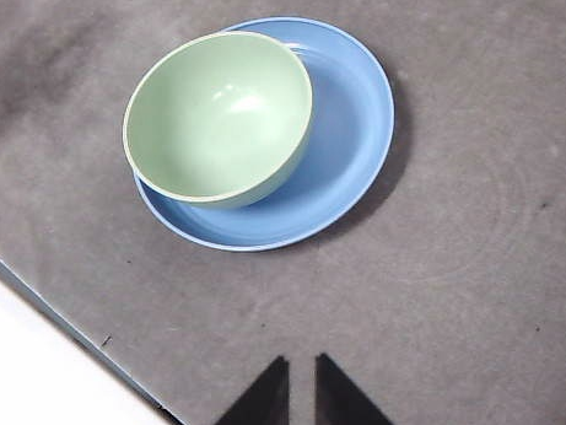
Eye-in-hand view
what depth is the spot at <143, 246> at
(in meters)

The camera is 0.422 meters from the spot at <143, 246>.

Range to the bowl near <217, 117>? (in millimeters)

Estimated at 442 millimeters.

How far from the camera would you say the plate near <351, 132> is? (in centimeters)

Looks like 41.4 centimeters.

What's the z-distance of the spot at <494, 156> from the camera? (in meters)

Close to 0.387 meters.

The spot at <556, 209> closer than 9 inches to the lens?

no

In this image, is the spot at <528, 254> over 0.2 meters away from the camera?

yes

